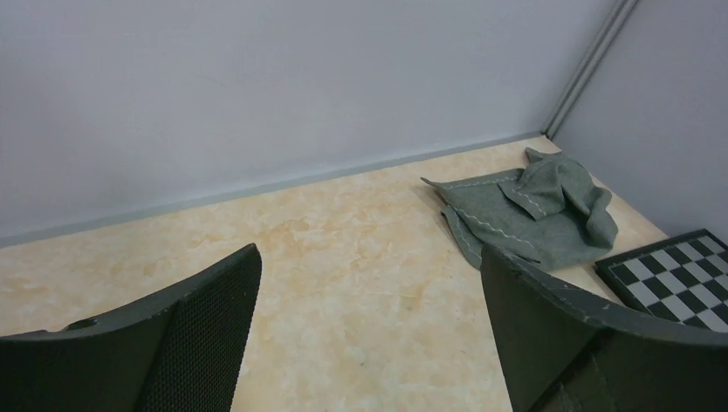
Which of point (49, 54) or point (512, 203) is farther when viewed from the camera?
point (512, 203)

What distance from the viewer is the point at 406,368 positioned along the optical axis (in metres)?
0.440

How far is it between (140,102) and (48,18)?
111mm

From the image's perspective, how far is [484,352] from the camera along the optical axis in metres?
0.470

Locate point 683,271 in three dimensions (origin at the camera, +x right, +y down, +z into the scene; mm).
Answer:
(527, 108, 603)

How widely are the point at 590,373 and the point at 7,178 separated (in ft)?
1.954

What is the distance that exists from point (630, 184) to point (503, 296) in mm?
870

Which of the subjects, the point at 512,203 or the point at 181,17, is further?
the point at 512,203

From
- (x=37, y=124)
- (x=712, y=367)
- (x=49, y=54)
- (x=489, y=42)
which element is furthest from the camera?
(x=489, y=42)

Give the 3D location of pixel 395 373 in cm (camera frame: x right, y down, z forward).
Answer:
(3.7, 19.3, 43.4)

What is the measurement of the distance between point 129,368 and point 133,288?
0.457 metres

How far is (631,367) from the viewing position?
0.202 ft

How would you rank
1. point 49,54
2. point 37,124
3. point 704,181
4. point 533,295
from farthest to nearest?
point 704,181
point 37,124
point 49,54
point 533,295

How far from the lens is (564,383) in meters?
0.084

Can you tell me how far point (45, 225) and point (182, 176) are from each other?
0.579 ft

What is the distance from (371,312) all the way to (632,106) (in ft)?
2.309

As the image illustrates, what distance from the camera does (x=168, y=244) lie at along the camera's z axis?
505 millimetres

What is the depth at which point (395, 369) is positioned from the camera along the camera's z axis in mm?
437

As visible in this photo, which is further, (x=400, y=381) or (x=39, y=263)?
(x=39, y=263)

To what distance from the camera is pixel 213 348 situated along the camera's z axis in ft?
0.342

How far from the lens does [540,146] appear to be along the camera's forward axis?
0.852 meters

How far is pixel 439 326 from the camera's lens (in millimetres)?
485

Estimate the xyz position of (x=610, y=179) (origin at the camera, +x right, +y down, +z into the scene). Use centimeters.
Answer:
(56.1, -6.1, 84.0)
